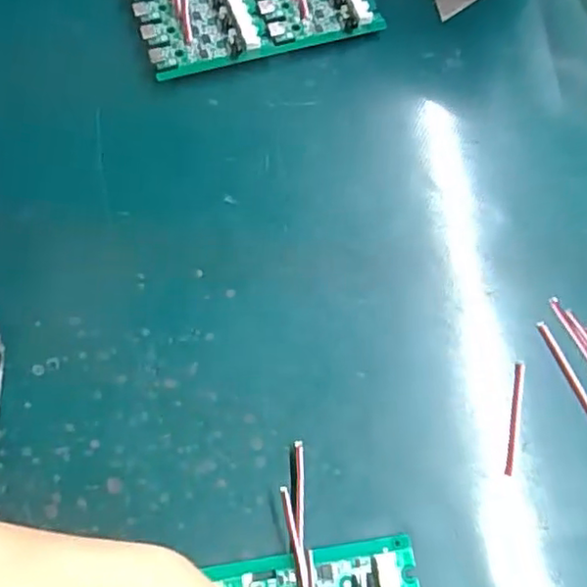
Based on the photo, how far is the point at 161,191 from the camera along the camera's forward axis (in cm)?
29.2

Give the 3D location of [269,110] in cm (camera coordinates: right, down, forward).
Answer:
(-1.2, -9.2, 31.0)

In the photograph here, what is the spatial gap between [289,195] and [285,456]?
0.116m

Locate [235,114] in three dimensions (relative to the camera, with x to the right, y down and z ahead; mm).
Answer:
(-29, -89, 306)

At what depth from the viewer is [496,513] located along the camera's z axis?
251 mm

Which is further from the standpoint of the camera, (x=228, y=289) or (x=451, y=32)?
(x=451, y=32)

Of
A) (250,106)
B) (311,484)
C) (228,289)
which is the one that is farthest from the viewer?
(250,106)

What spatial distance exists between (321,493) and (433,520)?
4.4cm

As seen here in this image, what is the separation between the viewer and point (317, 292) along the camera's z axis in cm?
28.1

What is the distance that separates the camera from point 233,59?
31.2 cm

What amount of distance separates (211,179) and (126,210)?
42 millimetres

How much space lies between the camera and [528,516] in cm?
25.2

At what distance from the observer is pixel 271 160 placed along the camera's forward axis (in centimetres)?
29.7

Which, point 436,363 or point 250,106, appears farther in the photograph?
point 250,106

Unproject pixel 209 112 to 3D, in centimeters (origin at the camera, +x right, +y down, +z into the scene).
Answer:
(-4.2, -9.1, 30.9)

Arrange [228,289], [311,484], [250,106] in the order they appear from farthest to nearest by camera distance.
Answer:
[250,106] > [228,289] > [311,484]

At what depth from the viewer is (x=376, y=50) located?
12.95 inches

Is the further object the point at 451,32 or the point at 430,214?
the point at 451,32

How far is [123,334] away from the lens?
26.7 cm

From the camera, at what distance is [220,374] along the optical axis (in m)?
0.265

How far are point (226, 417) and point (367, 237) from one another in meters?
0.103

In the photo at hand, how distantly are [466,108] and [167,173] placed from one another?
0.158 m

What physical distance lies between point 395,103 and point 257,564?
0.221 m
